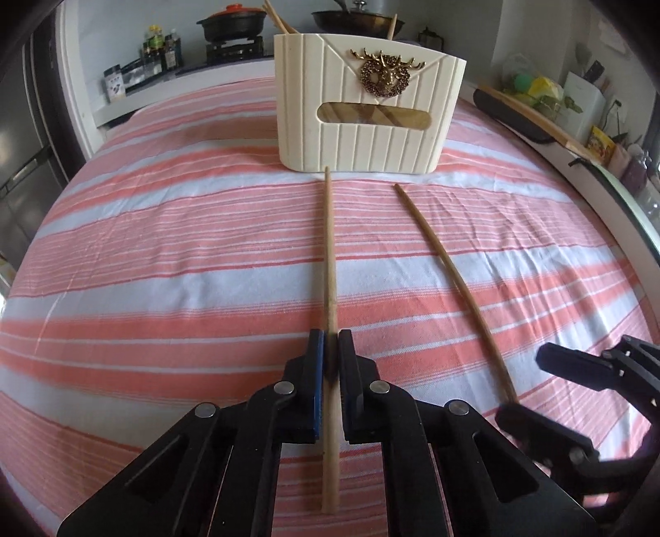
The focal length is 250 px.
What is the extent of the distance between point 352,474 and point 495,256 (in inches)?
6.93

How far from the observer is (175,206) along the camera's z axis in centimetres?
18.0

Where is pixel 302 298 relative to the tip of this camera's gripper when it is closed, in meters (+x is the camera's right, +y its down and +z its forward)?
(-0.014, -0.021, 0.008)

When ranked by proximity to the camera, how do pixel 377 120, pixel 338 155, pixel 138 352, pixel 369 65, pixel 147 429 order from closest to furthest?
pixel 147 429 → pixel 138 352 → pixel 369 65 → pixel 377 120 → pixel 338 155

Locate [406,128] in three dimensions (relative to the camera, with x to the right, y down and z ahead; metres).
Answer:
(0.066, -0.122, 0.182)

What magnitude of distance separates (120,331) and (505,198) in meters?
0.36

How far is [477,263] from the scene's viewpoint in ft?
0.53

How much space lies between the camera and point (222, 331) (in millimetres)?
124

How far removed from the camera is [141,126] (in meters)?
0.32

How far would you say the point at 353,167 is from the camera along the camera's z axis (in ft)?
0.69

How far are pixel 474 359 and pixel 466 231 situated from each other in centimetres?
10.5

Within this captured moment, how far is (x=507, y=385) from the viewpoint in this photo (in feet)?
0.35

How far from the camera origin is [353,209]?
0.18m

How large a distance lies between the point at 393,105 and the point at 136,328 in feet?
0.78

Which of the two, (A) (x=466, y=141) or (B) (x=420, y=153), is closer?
(B) (x=420, y=153)

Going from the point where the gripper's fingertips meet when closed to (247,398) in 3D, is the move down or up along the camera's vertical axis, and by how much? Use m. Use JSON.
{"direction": "down", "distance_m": 0.024}

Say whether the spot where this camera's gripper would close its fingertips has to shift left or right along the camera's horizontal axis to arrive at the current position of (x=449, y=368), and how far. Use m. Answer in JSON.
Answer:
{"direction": "right", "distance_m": 0.064}

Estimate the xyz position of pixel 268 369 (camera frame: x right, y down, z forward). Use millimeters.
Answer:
(-28, 46, 115)

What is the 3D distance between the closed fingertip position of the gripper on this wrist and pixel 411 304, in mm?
51

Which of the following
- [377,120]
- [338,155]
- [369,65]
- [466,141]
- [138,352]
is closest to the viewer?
[138,352]

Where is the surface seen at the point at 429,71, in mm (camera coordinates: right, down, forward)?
(78, -154, 138)

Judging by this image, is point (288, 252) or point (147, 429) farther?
point (288, 252)

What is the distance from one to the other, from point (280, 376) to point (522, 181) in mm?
357

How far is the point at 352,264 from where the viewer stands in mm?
154

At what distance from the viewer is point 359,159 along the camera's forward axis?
0.671 ft

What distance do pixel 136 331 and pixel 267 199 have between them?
0.435ft
